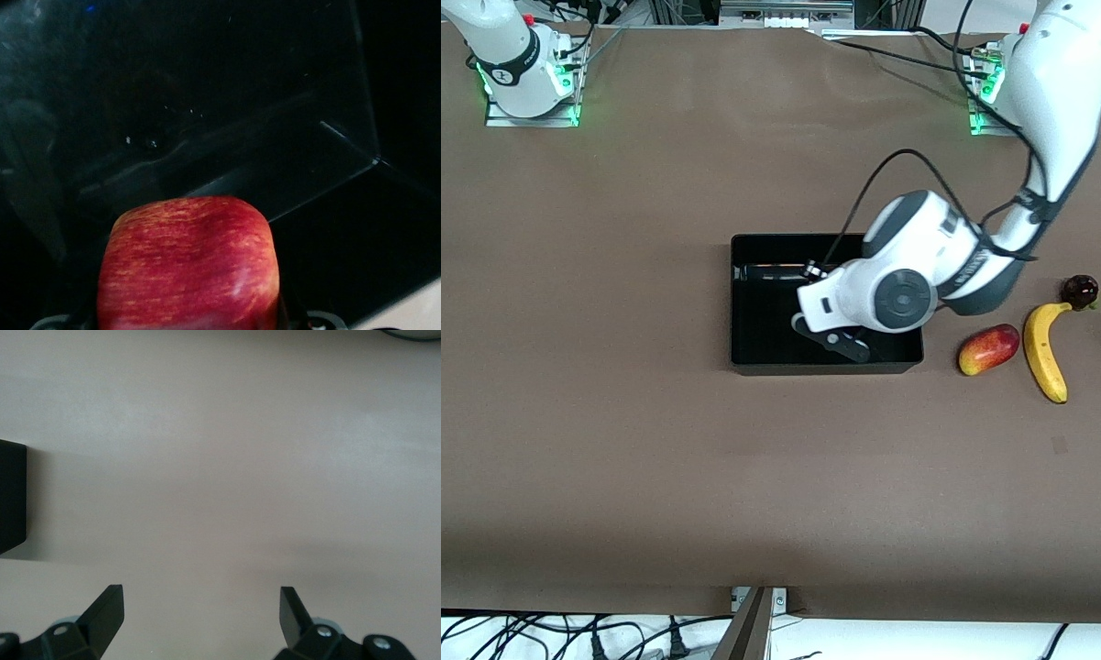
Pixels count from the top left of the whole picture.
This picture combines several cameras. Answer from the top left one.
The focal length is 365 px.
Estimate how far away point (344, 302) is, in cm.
22.8
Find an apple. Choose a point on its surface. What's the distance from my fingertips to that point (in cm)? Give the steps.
Where the fingertips would meet: at (196, 289), depth ≈ 16.4 cm
Apple: at (189, 283), depth ≈ 11.9 cm
Forward = object depth − fingertip depth = 11.9 − 16.4 = -4.5 cm
Right of the fingertips ≈ 0.1 cm
Down from the fingertips ≈ -1.9 cm
Distance = √(forward² + right² + down²) = √((-4.5)² + 0.1² + (-1.9)²) = 4.9 cm
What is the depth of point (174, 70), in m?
0.218
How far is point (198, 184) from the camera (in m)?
0.259
